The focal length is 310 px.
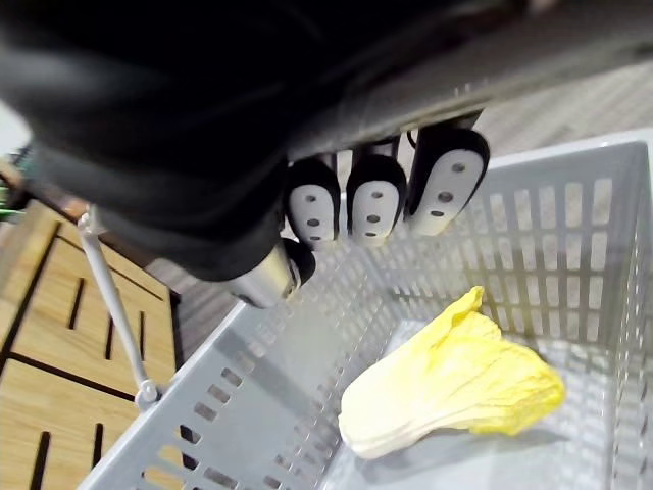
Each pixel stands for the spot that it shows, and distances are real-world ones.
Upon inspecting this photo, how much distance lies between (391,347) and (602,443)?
19.4 centimetres

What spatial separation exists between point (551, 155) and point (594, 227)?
0.189 ft

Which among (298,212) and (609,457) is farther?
(609,457)

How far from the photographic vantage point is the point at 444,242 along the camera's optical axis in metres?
0.274

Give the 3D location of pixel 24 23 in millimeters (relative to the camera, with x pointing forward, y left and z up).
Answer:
(36, 36, 29)

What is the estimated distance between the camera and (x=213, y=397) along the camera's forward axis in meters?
0.234

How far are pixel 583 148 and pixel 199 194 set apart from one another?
0.218 metres

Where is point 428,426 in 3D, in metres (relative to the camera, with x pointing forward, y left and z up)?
(0.238, -0.085, -0.131)

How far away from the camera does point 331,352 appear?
31.7cm

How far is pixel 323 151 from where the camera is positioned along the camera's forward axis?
67 millimetres

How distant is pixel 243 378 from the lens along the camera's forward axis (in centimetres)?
25.1

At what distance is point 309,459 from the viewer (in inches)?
11.66

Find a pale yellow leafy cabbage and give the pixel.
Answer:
(450, 384)

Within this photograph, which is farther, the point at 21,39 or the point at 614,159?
the point at 614,159

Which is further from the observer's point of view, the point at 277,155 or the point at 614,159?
the point at 614,159

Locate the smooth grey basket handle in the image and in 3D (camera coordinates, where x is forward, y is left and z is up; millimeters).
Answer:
(571, 52), at (47, -40, 32)

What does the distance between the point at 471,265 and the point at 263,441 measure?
0.237 m

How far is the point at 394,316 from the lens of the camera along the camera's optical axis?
1.256 feet

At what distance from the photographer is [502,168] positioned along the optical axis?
0.676 feet
